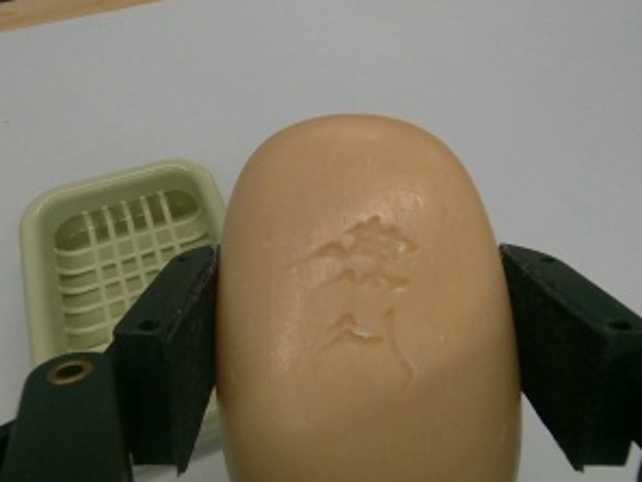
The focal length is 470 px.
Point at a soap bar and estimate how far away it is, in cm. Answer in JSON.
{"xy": [370, 392], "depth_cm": 7.3}
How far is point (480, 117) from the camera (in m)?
0.29
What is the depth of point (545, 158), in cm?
27.8
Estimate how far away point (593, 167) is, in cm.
27.7
